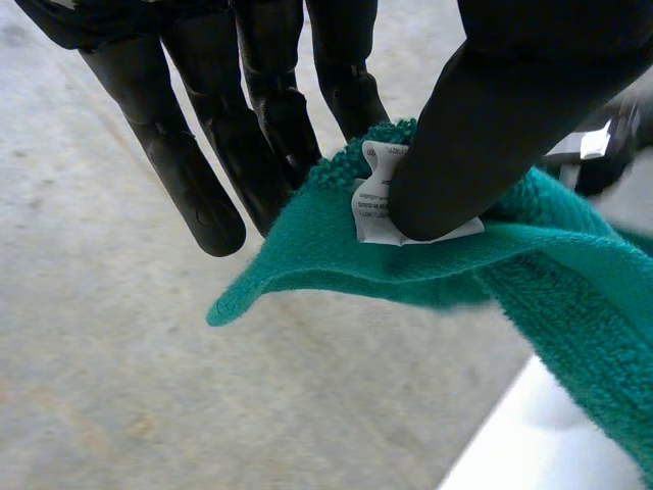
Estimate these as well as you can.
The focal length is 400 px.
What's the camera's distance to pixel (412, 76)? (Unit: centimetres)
The camera is 92.8 centimetres from pixel (412, 76).

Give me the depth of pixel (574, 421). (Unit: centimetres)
Somewhere near 58.1 centimetres.

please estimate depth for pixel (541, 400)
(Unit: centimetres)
67.1 centimetres or so.

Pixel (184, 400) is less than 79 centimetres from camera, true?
yep

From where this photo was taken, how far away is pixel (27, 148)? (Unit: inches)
It's about 24.7 inches away.

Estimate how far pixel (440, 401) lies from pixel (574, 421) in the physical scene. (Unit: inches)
Somewhere around 8.4 inches.

